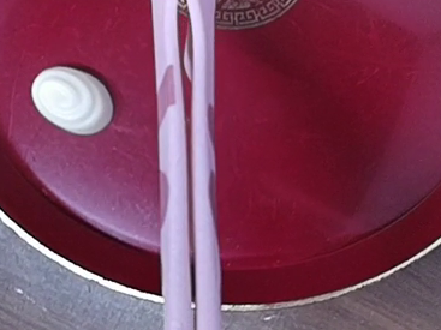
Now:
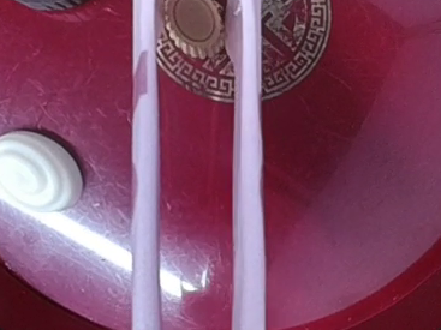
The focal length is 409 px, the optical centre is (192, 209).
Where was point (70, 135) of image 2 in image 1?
[101, 67]
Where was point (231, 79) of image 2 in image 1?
[231, 12]
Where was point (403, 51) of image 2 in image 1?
out of view
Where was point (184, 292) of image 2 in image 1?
hidden
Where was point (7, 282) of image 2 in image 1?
[44, 204]
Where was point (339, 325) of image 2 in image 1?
[360, 235]
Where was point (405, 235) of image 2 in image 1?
[409, 140]
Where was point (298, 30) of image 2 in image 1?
out of view
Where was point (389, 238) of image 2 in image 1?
[394, 142]
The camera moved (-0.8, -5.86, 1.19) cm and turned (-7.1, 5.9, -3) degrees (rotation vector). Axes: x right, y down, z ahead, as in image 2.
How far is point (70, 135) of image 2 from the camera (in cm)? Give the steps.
In image 1: (101, 67)
Lens distortion: too large to triangulate
Estimated depth ≈ 14.6 cm
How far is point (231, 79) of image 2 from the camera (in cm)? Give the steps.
In image 1: (231, 12)
Lens distortion: too large to triangulate
Estimated depth ≈ 14.0 cm
